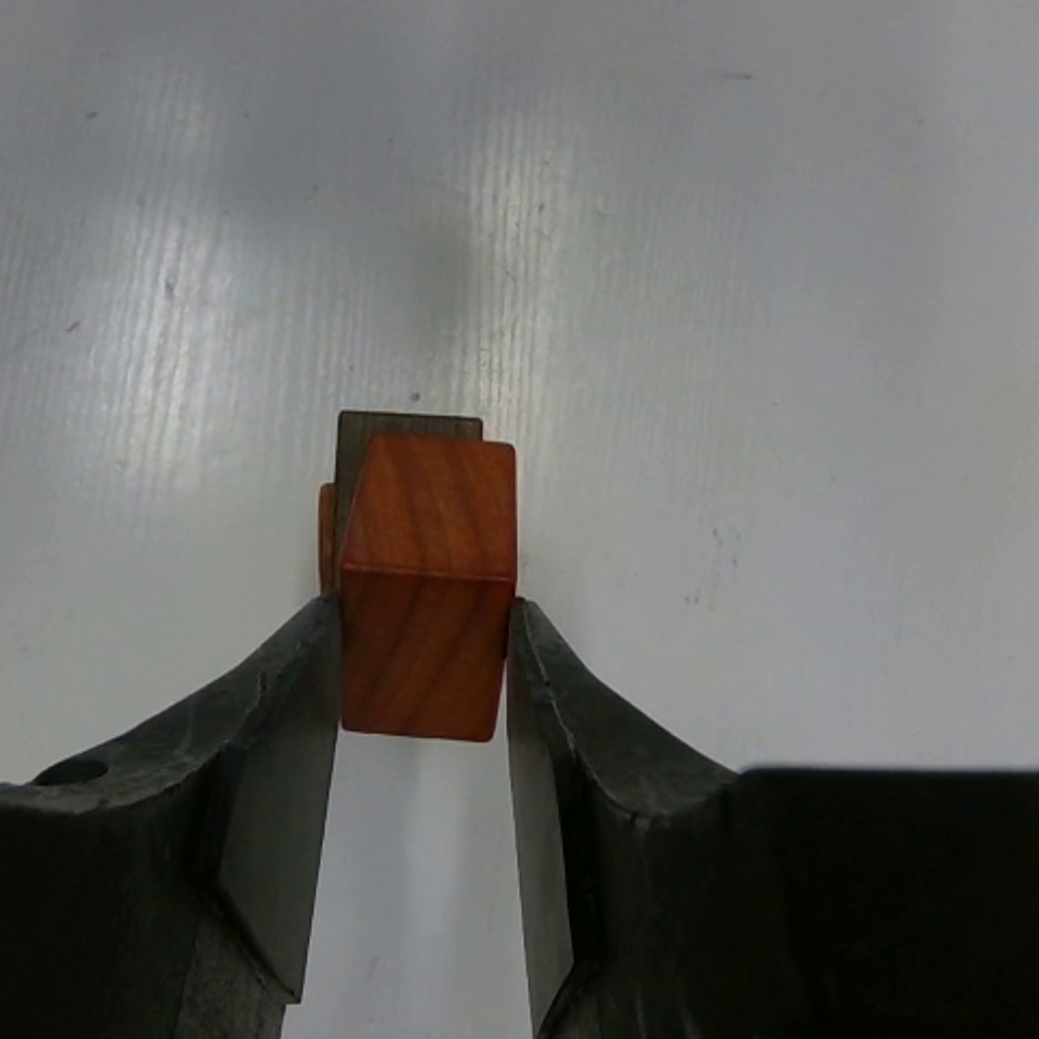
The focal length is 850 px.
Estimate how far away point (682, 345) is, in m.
0.29
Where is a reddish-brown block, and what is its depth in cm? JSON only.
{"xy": [429, 550], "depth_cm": 14.1}
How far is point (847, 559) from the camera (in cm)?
28.4
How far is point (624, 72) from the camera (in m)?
0.29
